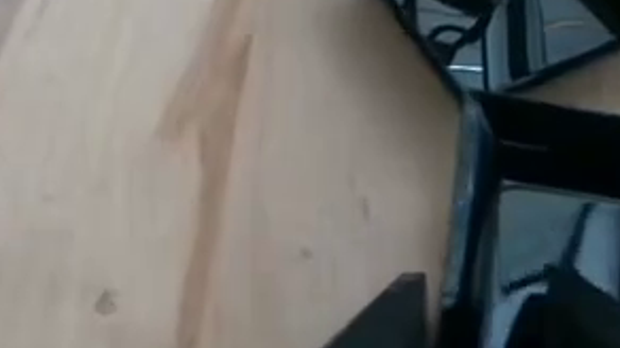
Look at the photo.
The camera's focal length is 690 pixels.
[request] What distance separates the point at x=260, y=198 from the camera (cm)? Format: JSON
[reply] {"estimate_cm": 10.4}
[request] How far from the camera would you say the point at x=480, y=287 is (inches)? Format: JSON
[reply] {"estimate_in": 3.9}
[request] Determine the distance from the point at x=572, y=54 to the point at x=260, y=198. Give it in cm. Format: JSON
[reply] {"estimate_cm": 6.3}
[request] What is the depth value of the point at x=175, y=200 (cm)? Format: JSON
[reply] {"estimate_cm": 10.4}
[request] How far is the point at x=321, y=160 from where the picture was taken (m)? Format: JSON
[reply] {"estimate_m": 0.114}
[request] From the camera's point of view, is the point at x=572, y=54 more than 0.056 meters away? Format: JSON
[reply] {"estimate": true}
